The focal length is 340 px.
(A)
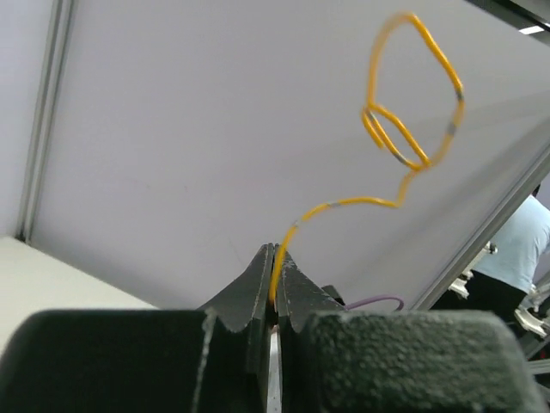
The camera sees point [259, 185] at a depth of 789 millimetres.
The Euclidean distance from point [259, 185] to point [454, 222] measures 446 millimetres.
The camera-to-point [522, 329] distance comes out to 2012 millimetres.
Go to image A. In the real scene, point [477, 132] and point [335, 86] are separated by 297 millimetres, point to point.
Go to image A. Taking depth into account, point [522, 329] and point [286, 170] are 2078 millimetres apart.
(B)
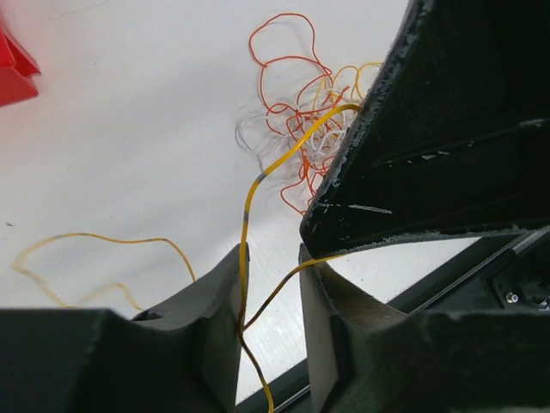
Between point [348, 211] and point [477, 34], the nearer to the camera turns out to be point [477, 34].
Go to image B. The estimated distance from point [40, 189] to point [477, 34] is 373 millimetres.
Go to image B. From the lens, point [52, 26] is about 340 millimetres away.
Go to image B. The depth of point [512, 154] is 82 millimetres.
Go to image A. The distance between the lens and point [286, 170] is 764 millimetres.
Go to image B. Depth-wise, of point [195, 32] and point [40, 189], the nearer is point [40, 189].
